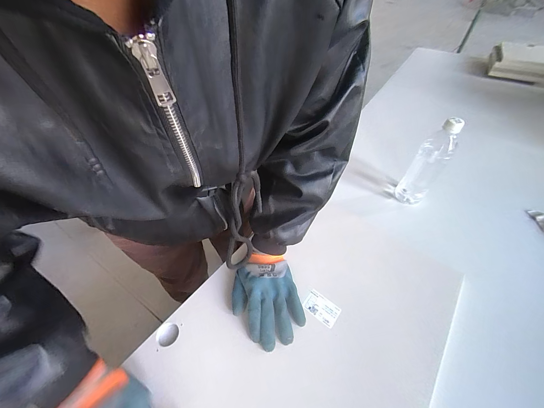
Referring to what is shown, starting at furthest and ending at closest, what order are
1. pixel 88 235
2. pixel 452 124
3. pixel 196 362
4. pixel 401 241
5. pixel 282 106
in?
pixel 88 235
pixel 401 241
pixel 452 124
pixel 196 362
pixel 282 106

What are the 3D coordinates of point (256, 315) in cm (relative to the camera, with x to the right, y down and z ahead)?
(-2.5, 18.4, 38.4)

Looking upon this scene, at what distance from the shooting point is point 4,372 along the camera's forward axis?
0.230 m

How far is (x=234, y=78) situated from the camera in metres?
0.147

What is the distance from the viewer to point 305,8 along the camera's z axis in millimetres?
166

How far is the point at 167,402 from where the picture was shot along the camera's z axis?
1.106 ft

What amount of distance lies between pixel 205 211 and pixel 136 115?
281mm

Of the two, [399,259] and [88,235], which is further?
[88,235]

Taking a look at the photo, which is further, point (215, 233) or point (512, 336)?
point (512, 336)

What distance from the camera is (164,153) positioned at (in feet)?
0.562

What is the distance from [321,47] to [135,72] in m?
0.141

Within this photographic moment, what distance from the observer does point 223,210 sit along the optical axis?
461 mm

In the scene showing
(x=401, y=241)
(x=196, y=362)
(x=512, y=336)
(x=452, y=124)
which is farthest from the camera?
(x=512, y=336)

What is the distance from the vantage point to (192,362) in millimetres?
374

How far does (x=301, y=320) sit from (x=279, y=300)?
0.050 m

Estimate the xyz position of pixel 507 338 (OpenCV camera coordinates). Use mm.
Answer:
(692, 396, 683)

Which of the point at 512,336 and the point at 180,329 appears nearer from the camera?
the point at 180,329

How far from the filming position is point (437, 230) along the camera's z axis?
3.696 ft

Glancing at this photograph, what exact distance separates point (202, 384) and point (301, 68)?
1.463 feet

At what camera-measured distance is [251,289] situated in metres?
0.398

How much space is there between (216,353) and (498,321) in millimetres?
868

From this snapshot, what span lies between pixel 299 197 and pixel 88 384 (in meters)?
0.362

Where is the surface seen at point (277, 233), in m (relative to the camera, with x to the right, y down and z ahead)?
(0.009, 0.049, 0.386)
